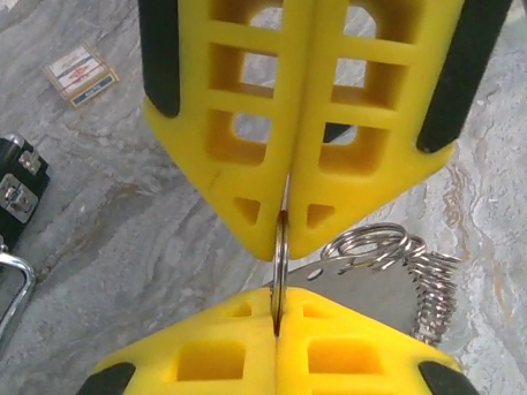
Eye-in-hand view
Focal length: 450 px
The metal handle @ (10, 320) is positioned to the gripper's left.
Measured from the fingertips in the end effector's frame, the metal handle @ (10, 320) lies 19.3 cm to the left, 18.8 cm down and 17.3 cm forward.
